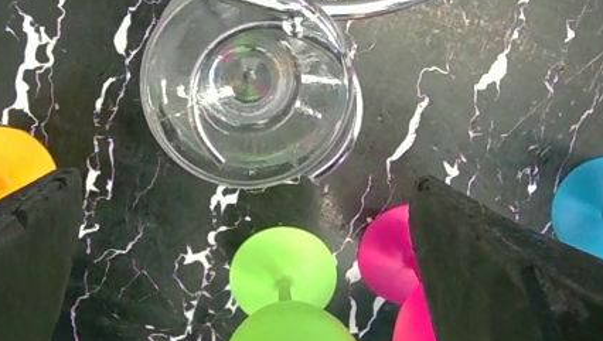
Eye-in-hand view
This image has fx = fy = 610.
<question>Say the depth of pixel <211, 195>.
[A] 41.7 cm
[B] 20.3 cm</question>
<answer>[A]</answer>
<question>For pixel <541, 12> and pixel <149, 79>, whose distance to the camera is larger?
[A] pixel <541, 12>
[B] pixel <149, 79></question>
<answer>[A]</answer>
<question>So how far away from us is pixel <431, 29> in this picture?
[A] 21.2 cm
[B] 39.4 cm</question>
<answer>[B]</answer>
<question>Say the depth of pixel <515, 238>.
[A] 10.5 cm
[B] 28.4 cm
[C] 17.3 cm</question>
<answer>[A]</answer>
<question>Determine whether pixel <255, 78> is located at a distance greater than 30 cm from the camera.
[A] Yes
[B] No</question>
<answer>[B]</answer>
